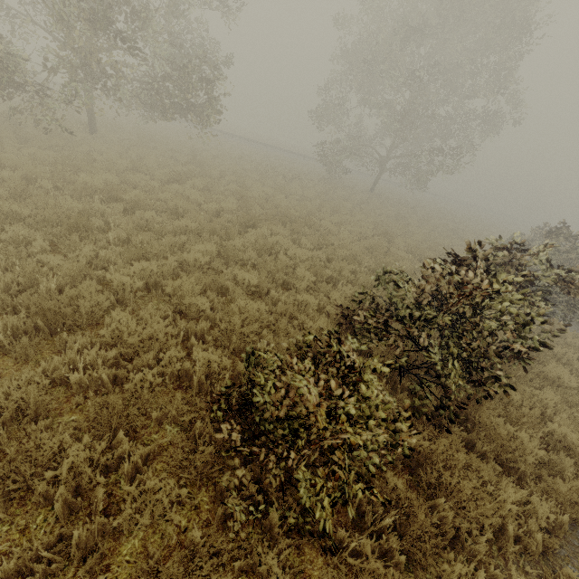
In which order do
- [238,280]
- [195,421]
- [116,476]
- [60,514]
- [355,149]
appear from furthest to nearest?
[355,149] → [238,280] → [195,421] → [116,476] → [60,514]

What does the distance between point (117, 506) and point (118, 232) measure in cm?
593

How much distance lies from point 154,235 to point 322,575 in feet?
25.3

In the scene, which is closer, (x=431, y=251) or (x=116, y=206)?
(x=116, y=206)

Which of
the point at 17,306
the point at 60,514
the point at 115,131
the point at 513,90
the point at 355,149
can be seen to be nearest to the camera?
the point at 60,514

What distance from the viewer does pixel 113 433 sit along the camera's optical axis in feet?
11.5

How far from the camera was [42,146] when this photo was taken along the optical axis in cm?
1105

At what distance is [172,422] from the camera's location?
12.9ft

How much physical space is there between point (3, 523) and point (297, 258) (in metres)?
7.48

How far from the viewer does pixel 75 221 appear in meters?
6.97

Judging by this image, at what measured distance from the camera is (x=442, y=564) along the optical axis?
125 inches

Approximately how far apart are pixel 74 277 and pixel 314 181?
20.0 metres

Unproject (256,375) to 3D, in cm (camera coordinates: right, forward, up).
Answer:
(-38, 334, -100)

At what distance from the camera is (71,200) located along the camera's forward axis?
7.46 metres

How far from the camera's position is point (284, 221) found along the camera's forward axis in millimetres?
13031

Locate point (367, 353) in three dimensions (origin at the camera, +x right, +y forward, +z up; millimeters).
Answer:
(1695, 6270, -1381)

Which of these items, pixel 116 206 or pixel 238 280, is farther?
pixel 116 206

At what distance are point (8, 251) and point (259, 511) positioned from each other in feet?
20.6

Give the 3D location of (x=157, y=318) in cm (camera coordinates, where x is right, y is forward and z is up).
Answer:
(-227, 499, -51)

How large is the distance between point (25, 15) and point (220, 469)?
20183 millimetres

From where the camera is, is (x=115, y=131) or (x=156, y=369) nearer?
(x=156, y=369)
